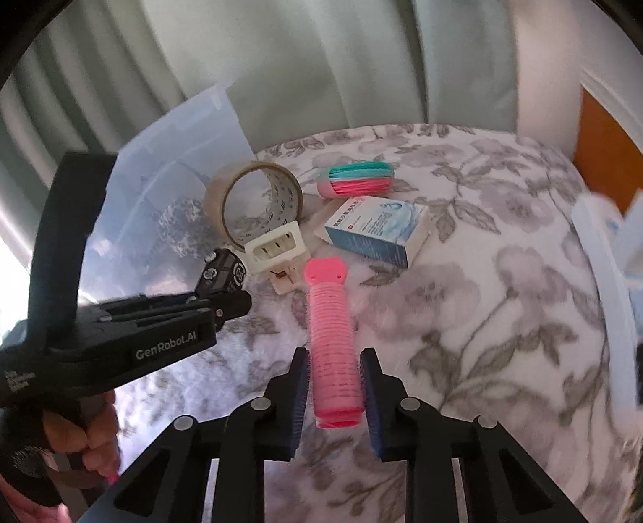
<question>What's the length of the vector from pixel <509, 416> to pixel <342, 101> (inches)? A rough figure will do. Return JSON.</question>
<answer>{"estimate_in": 15}</answer>
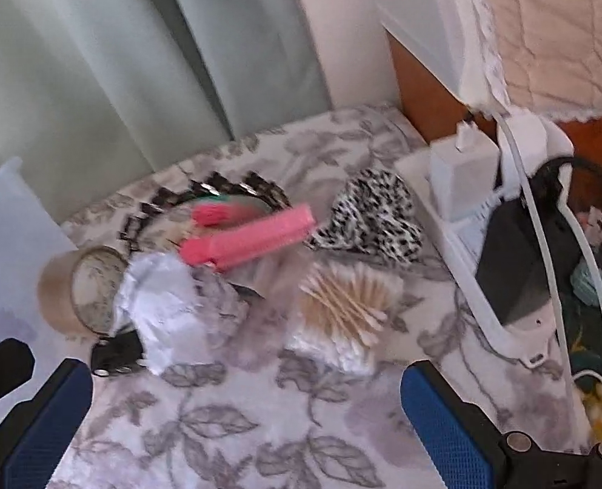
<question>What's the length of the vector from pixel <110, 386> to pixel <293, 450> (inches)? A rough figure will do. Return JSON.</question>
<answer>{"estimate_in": 7}</answer>
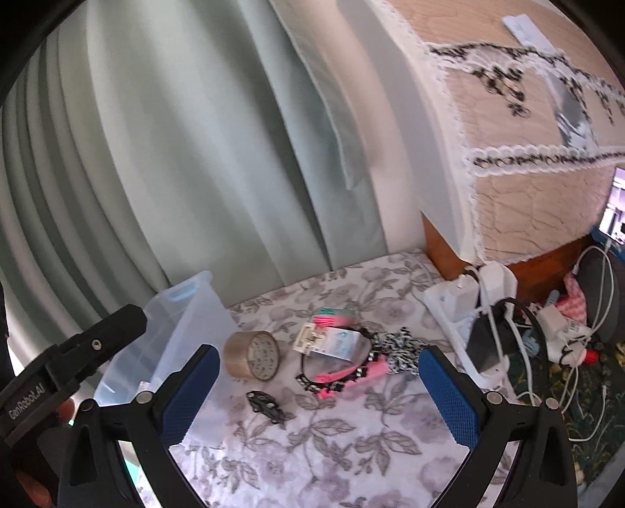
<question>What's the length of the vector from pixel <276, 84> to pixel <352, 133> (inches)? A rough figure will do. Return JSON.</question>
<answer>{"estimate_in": 6}</answer>
